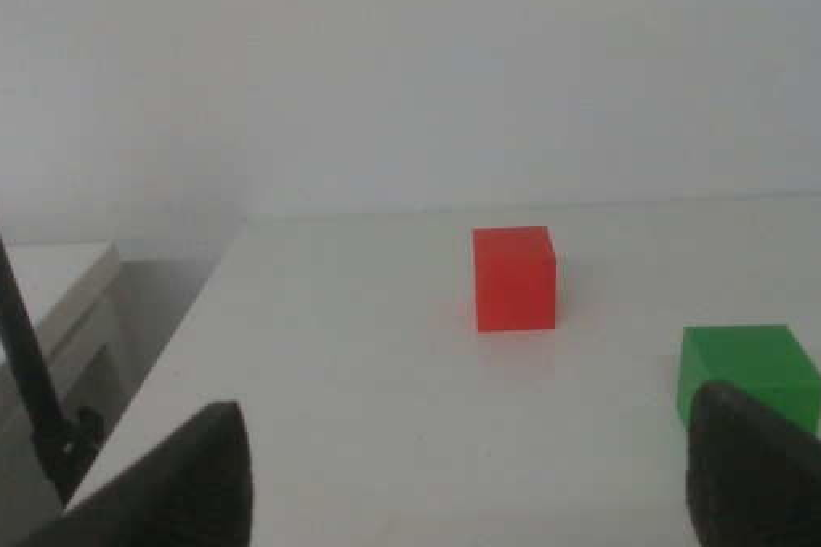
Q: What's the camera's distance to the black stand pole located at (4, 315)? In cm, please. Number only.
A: 41.1
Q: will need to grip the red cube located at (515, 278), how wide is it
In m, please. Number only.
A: 0.052
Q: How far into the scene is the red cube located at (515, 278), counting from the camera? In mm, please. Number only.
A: 461
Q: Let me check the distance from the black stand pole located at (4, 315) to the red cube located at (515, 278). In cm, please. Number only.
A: 29.7
